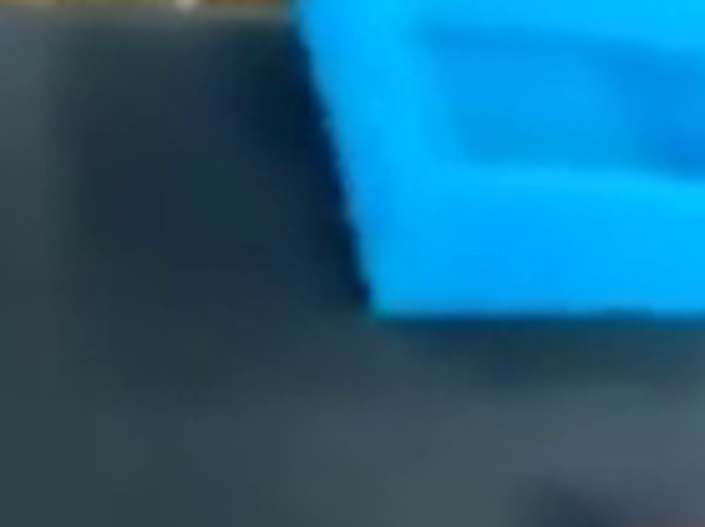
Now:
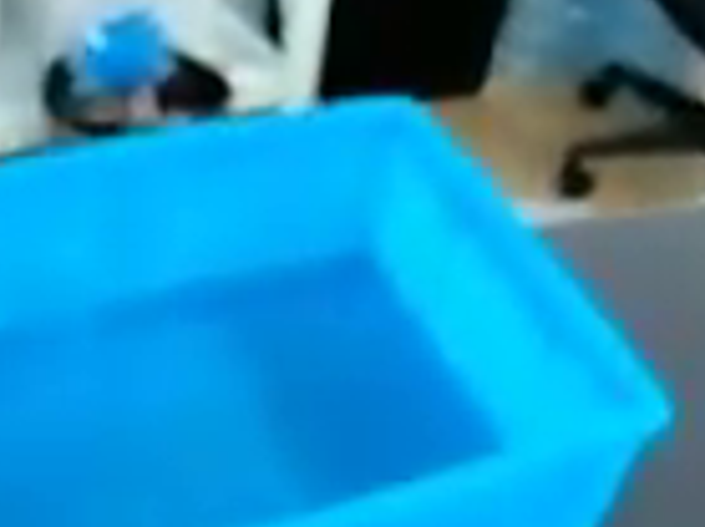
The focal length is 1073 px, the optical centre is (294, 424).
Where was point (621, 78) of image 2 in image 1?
out of view
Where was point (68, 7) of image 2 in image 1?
out of view
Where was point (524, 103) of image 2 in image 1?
out of view
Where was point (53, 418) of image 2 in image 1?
[460, 97]
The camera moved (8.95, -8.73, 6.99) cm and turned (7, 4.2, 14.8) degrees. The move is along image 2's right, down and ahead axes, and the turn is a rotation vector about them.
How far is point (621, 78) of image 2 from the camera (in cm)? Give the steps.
Match in image 1: out of view, so can't triangulate
Depth by eye ~ 186.5 cm
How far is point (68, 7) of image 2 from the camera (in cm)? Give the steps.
Match in image 1: out of view, so can't triangulate
Depth by eye ~ 132.6 cm
